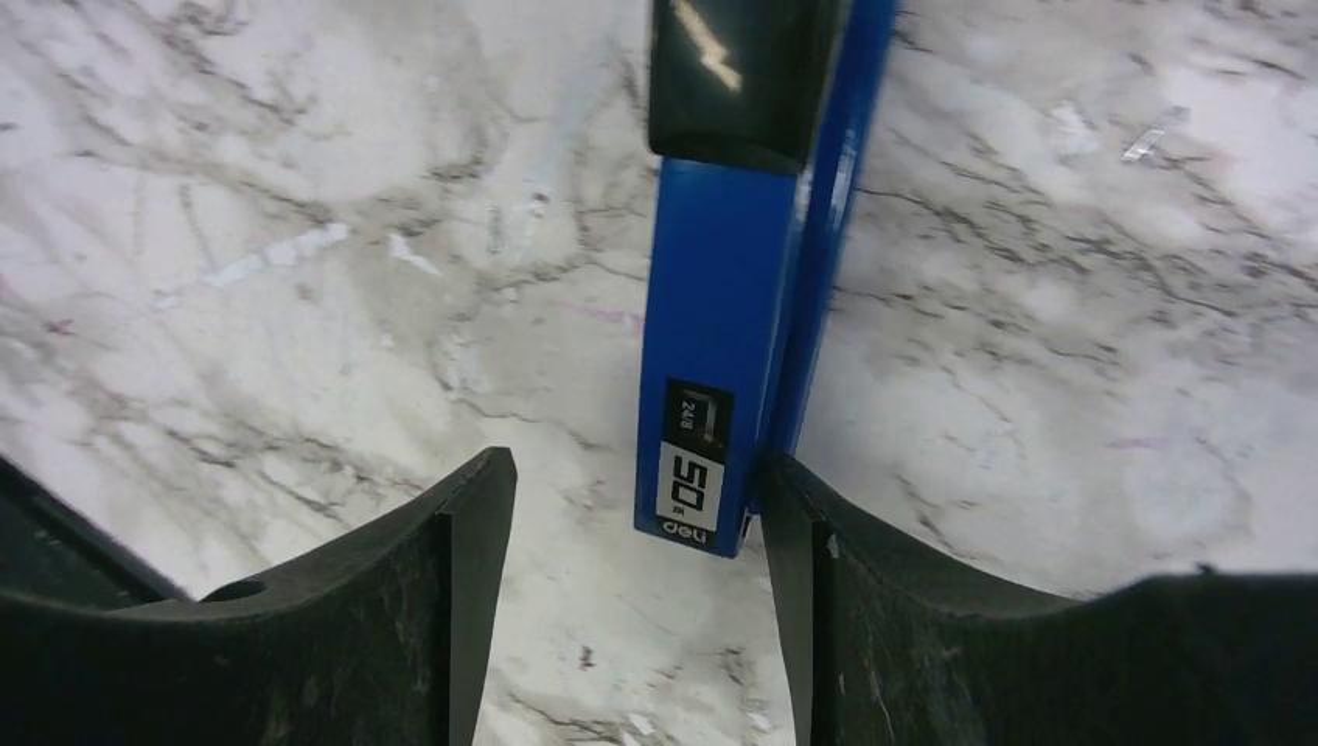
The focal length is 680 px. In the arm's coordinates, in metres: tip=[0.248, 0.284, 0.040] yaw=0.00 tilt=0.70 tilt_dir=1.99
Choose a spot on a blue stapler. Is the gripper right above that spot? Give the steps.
Blue stapler: at (729, 296)
Where the gripper would land: (639, 462)
Error right in the image ~ 0.023 m
Error up in the image ~ 0.039 m
Image right, in the arm's axes = (cos(yaw), sin(yaw)) = (cos(0.00), sin(0.00)) = (1.000, 0.000)
Image up, in the arm's axes = (-sin(yaw), cos(yaw)) = (0.000, 1.000)
Move = error right * image right + error up * image up = 0.023 * (1.000, 0.000) + 0.039 * (0.000, 1.000) = (0.023, 0.039) m
New position = tip + move = (0.248, 0.284) + (0.023, 0.039) = (0.271, 0.323) m
Distance to move = sqrt(0.023**2 + 0.039**2) = 0.045 m
Lined up (within 0.02 m)? 0.045 >= 0.02, so no
